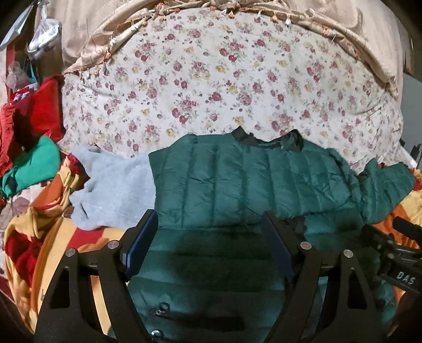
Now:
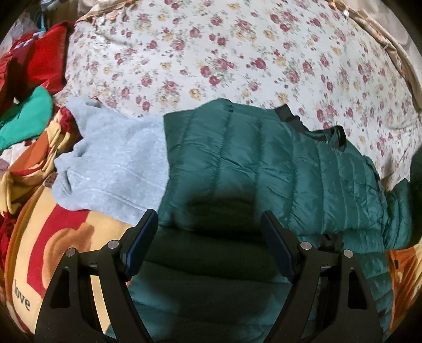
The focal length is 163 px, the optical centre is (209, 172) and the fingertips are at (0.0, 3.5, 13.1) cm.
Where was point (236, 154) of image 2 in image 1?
[198, 173]
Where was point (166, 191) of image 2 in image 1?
[155, 205]
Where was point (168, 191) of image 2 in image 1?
[156, 204]
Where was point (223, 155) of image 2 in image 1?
[189, 175]
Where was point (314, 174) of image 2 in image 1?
[261, 175]
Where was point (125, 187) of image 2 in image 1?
[128, 208]
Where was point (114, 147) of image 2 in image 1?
[116, 181]
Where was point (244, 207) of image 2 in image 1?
[207, 208]
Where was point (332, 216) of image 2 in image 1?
[285, 205]
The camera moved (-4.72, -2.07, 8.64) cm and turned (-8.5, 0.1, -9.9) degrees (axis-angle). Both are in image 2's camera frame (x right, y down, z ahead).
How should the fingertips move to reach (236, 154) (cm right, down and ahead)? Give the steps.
Match in image 1: (198, 173)
Lens distortion: small
Without the rotation = (198, 173) rotated by (8.5, -0.1, 9.9) degrees = (200, 147)
Shift in x = 200 - 236 = -36 px
Pixels from centre = 200 - 209 = -9 px
Depth = (focal length * move right - pixels from centre * move ahead) / shift = (163 * (-4.72) - (-9) * 8.64) / (-36) = (-769.36 - (-77.76)) / (-36) = -691.6 / (-36) = 19.2 cm
Right of the camera = (x - centre x) * depth / focal length = (236 - 209) * 19.2 / 163 = 3.2 cm
Down from the camera = (y - centre y) * depth / focal length = (154 - 172) * 19.2 / 163 = -2.1 cm
From the fingertips = (right, down, depth) - fingertips = (3.2, -2.1, 19.2) - (0.0, 3.5, 13.1) = (3.2, -5.6, 6.1) cm
If I closed now, would that point be between the fingertips? no
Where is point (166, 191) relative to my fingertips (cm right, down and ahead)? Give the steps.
Match in image 1: (155, 205)
Lens distortion: small
Without the rotation = (155, 205) rotated by (8.5, -0.1, 9.9) degrees = (153, 171)
Shift in y = 171 - 191 = -20 px
Pixels from centre = 171 - 172 = -1 px
Depth = (focal length * move down - pixels from centre * move ahead) / shift = (163 * (-2.07) - (-1) * 8.64) / (-20) = (-337.41 - (-8.64)) / (-20) = -328.77 / (-20) = 16.4 cm
Right of the camera = (x - centre x) * depth / focal length = (166 - 209) * 16.4 / 163 = -4.3 cm
Down from the camera = (y - centre y) * depth / focal length = (191 - 172) * 16.4 / 163 = 1.9 cm
From the fingertips = (right, down, depth) - fingertips = (-4.3, 1.9, 16.4) - (0.0, 3.5, 13.1) = (-4.3, -1.6, 3.3) cm
If I closed now, would that point be between the fingertips? no
